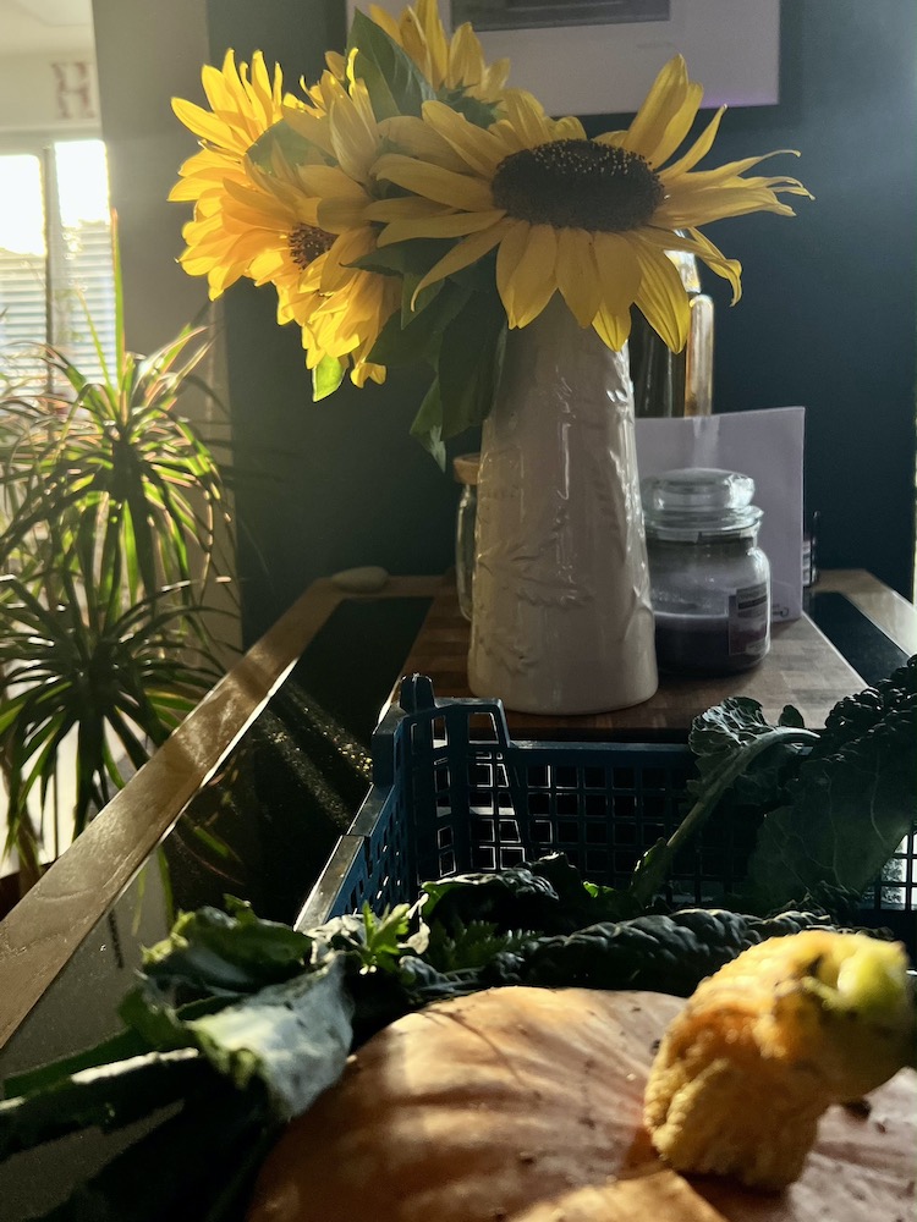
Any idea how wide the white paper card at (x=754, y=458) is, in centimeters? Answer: roughly 15.4 centimeters
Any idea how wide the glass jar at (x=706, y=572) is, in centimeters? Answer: roughly 7.0 centimeters
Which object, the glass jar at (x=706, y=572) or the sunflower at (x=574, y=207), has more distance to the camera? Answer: The glass jar is more distant.
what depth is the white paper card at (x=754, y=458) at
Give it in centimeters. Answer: Somewhere near 113.1 centimeters.
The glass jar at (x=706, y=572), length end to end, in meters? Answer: Looks like 0.122 meters.
